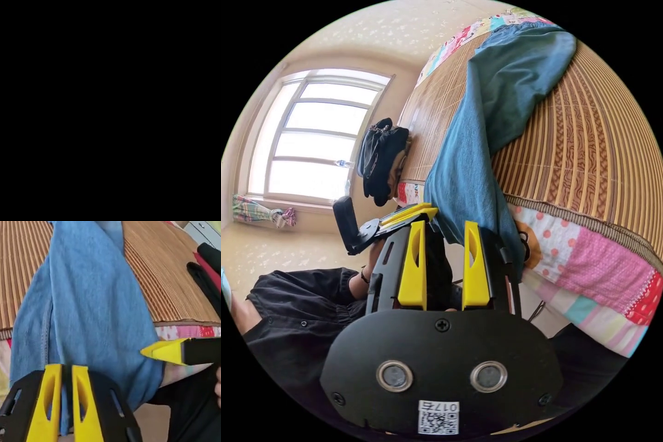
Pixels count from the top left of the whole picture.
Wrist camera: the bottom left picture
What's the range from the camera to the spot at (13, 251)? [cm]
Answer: 24.4
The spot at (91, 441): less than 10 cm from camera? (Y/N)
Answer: Y.
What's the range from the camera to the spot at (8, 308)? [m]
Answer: 0.182
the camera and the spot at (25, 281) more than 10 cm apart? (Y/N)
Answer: Y.
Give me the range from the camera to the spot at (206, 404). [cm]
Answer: 37.4
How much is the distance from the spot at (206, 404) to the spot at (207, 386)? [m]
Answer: 0.059
